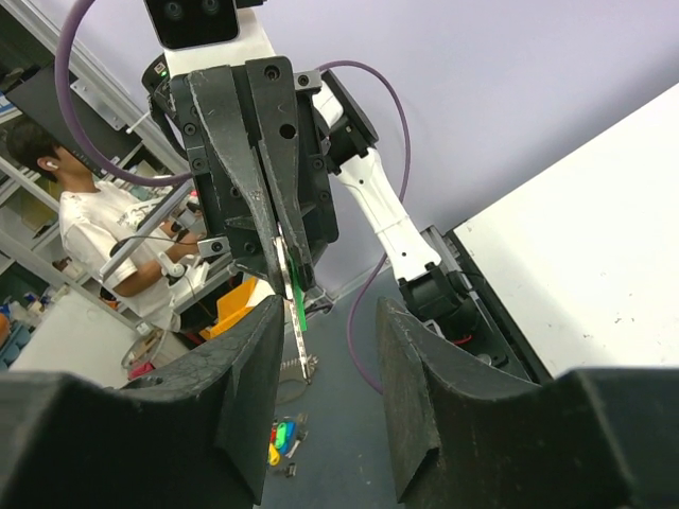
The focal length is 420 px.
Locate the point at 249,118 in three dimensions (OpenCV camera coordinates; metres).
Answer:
(-0.042, -0.065, 0.202)

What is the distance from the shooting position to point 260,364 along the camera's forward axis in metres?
0.10

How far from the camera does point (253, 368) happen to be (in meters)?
0.09

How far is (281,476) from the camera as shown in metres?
0.70

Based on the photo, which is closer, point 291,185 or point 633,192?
point 291,185

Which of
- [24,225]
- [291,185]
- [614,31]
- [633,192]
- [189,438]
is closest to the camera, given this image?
[189,438]

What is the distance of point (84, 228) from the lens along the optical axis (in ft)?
4.61

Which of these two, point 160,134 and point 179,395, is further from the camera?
point 160,134

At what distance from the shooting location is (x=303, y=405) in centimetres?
78.5

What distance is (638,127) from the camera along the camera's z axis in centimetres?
72.2

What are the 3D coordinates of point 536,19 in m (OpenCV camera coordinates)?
(0.341, -0.401, 0.709)

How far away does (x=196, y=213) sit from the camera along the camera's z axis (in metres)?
1.02

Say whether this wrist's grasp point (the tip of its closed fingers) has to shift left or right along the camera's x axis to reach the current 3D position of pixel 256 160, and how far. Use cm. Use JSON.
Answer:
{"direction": "left", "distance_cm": 3.4}

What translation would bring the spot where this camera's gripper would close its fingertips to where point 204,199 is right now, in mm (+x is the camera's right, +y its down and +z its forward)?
(-71, -48, 84)

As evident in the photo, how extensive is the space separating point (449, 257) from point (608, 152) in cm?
33.0

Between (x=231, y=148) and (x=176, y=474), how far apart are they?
15.9 cm

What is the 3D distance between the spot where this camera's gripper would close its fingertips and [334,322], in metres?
0.76

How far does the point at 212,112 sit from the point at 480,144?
73.1 cm

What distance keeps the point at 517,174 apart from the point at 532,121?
109 mm

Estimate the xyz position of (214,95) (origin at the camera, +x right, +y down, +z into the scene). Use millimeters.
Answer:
(-58, -74, 197)

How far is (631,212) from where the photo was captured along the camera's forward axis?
2.035ft

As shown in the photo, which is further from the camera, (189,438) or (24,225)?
(24,225)

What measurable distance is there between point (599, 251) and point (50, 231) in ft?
10.16

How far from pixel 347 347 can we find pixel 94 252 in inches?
40.52

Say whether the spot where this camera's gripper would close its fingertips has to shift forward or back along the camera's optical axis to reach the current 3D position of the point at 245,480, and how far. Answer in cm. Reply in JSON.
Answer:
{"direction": "back", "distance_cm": 6.3}

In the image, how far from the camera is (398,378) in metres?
0.10

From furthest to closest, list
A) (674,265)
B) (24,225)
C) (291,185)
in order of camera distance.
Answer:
1. (24,225)
2. (674,265)
3. (291,185)
